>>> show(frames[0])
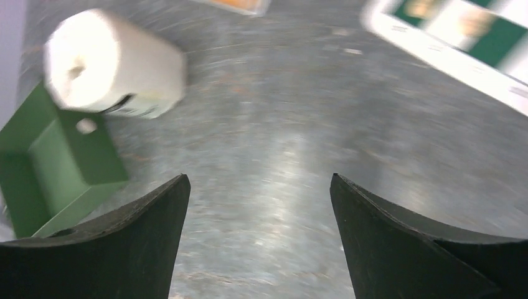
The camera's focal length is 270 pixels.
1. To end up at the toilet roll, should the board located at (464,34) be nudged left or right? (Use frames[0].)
Left.
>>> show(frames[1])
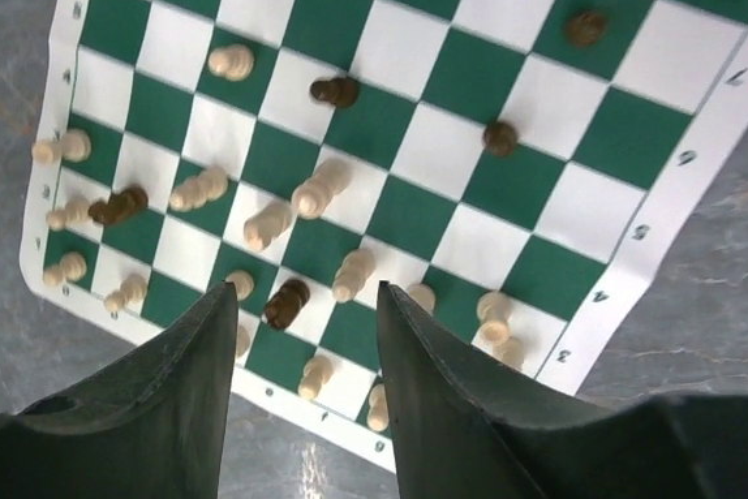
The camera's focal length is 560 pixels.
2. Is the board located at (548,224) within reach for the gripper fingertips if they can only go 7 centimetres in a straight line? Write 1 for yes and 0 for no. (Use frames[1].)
0
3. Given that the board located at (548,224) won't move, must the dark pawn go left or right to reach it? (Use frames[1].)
Right.
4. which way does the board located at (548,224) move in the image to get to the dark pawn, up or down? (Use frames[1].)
Down.
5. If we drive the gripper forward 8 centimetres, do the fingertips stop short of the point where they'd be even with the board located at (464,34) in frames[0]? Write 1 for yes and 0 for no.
1
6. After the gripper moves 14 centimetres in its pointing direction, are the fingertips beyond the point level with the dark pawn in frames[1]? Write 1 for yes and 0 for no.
1
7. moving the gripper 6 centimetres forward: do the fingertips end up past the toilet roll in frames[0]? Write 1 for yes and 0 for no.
0
